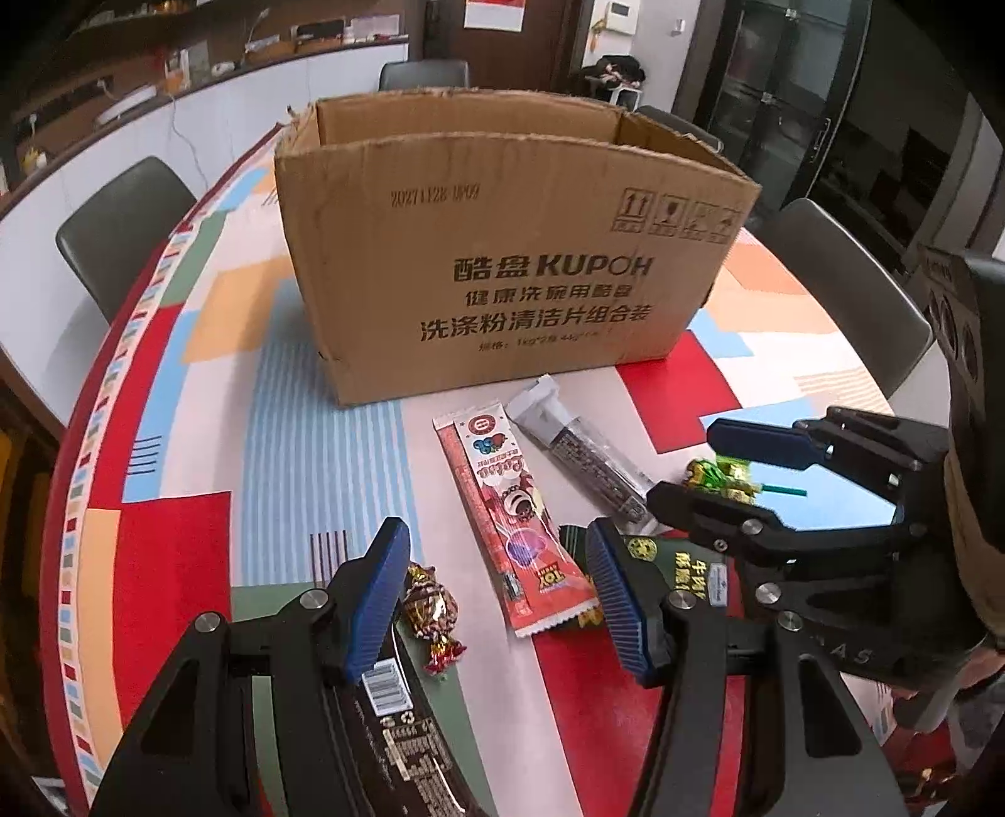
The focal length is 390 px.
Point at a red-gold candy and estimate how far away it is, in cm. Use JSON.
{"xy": [430, 609], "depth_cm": 14.8}
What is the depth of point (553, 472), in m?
0.210
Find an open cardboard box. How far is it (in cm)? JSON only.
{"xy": [502, 251], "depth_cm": 15.2}
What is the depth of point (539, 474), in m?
0.209
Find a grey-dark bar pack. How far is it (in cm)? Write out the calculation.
Location: (584, 452)
Edge pixels: (569, 471), (604, 437)
Apparent size = sqrt((604 - 569)^2 + (471 - 437)^2) = 49 px
Actual size: about 2.6 cm
Distance from the camera = focal length * actual size / apparent size = 390 * 2.6 / 49 = 20.7 cm
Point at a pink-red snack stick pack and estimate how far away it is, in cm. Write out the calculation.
Location: (512, 521)
Edge pixels: (476, 531), (544, 503)
Apparent size = sqrt((544 - 476)^2 + (531 - 503)^2) = 74 px
Actual size: about 3.5 cm
Distance from the camera = focal length * actual size / apparent size = 390 * 3.5 / 74 = 18.4 cm
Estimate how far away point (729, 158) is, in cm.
120.8
